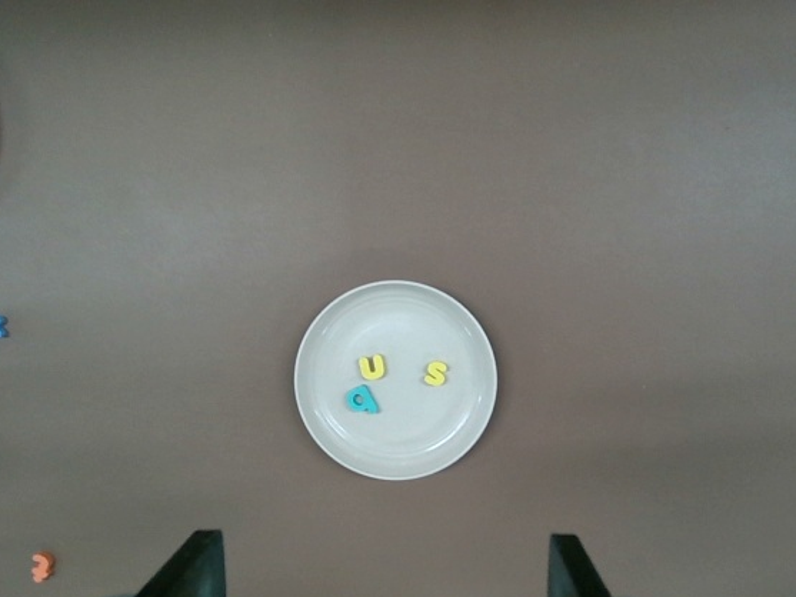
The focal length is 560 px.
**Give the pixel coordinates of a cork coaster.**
No cork coaster in this image.

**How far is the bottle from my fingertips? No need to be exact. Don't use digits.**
Not in the image.

**Where in the image can you see a beige plate?**
[398, 444]

